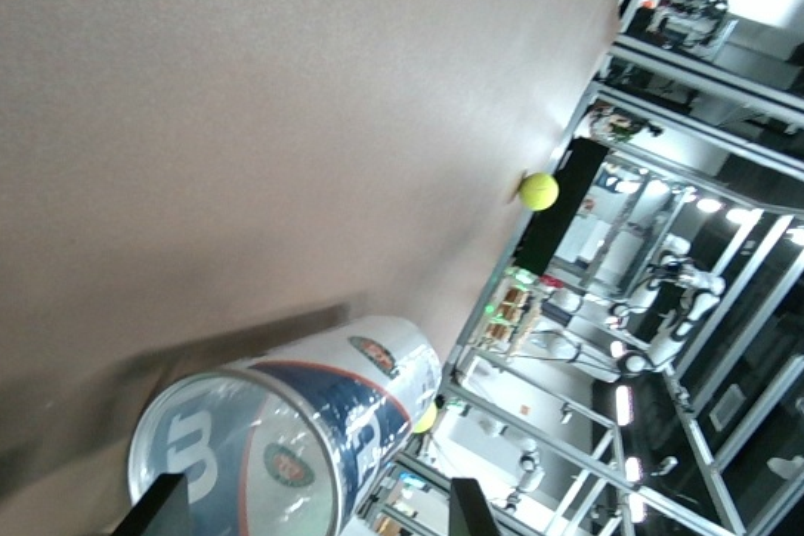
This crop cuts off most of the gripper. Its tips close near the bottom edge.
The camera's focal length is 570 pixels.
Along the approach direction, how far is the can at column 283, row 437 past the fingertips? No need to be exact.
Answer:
~5 cm
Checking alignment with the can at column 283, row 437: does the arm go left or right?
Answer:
Left
